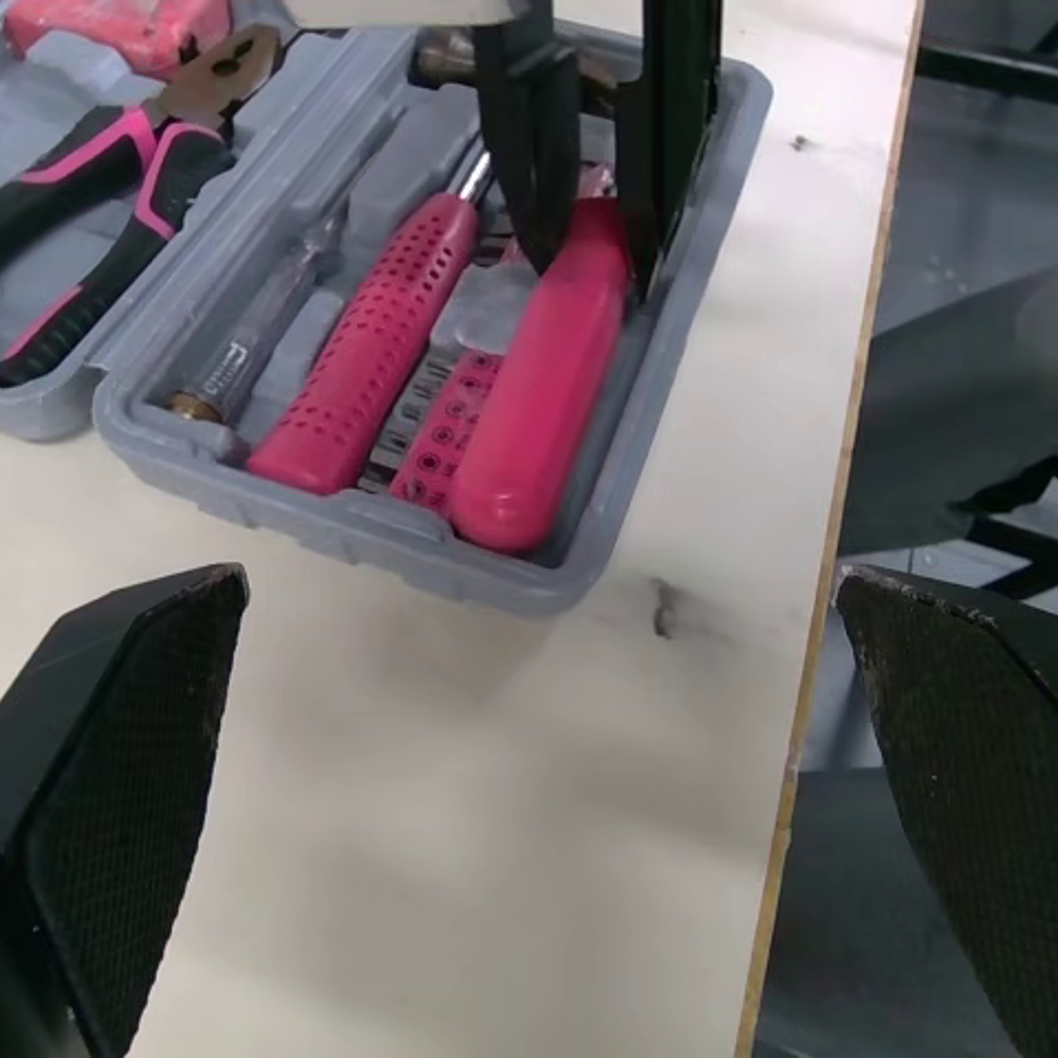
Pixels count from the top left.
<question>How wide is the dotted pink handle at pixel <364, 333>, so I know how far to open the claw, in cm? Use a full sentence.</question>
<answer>The true width of the dotted pink handle at pixel <364, 333> is 2.2 centimetres.</answer>
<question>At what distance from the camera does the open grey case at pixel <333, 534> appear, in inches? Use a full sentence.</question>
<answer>From the lens, the open grey case at pixel <333, 534> is about 7.3 inches away.</answer>
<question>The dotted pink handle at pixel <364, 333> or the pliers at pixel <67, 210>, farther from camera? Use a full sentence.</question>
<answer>Between the dotted pink handle at pixel <364, 333> and the pliers at pixel <67, 210>, the more distant from the lens is the pliers.</answer>
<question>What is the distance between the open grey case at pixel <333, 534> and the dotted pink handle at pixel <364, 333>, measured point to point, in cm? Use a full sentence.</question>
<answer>The distance separating the open grey case at pixel <333, 534> and the dotted pink handle at pixel <364, 333> is roughly 5.5 centimetres.</answer>
